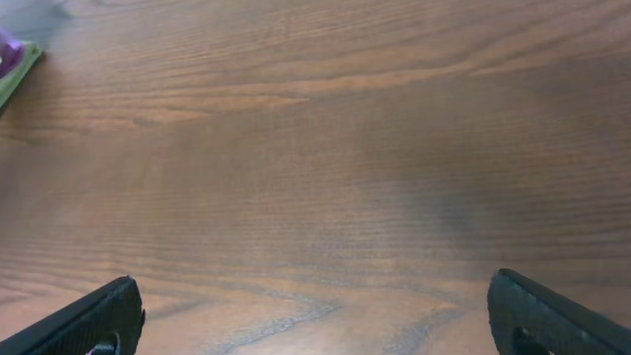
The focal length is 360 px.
How much is the distance from the point at [77, 160] to the point at [421, 19], in mm? Answer in JSON.
=> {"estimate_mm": 398}
How much is the distance from the point at [72, 322] to the point at [108, 37], in mm? Answer in JSON.
=> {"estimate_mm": 518}
How much is the distance from the point at [293, 240] to the point at [234, 296], in mm? Answer in JSON.
=> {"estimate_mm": 64}
I'm trying to figure out if the point at [108, 37] or the point at [293, 240] is closer to the camera. Which? Answer in JSON.
=> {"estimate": "point at [293, 240]"}
How do the point at [127, 212] and the point at [72, 322] compare, which is closer to the camera? Answer in JSON.
=> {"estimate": "point at [72, 322]"}
Give the depth of the point at [77, 160] relative to the camera. (in mm) Answer in JSON.
=> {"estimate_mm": 400}
Find the distance between the point at [421, 19] and the camera. (in mm) Answer in JSON.
=> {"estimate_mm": 332}
